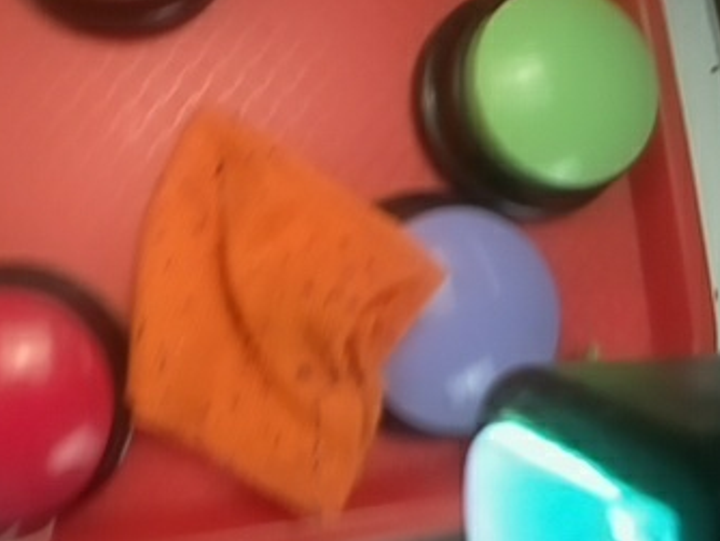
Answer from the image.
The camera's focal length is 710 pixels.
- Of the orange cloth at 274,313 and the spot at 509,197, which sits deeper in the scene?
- the spot at 509,197
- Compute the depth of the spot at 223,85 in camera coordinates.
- 0.255 metres
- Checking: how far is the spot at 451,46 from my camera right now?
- 0.262 metres
